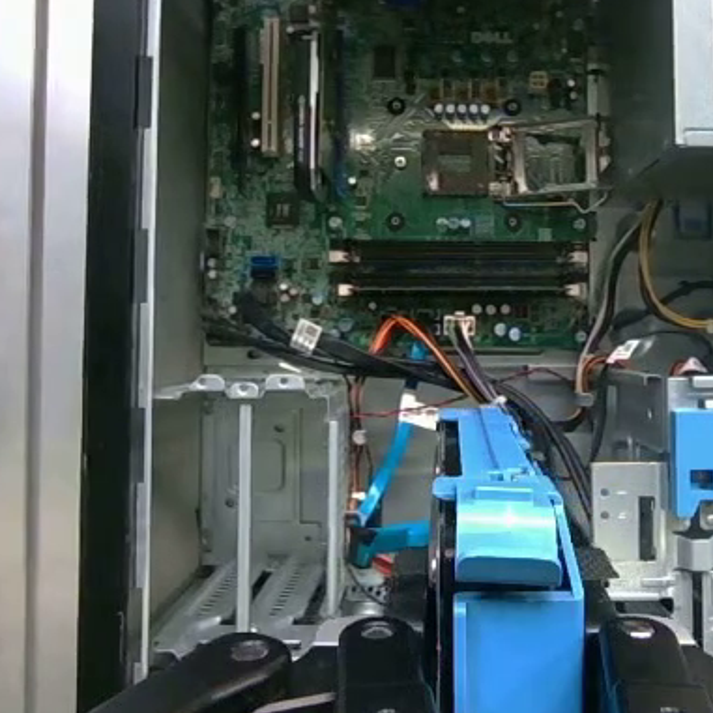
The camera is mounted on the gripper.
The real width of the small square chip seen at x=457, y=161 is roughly 4 cm.
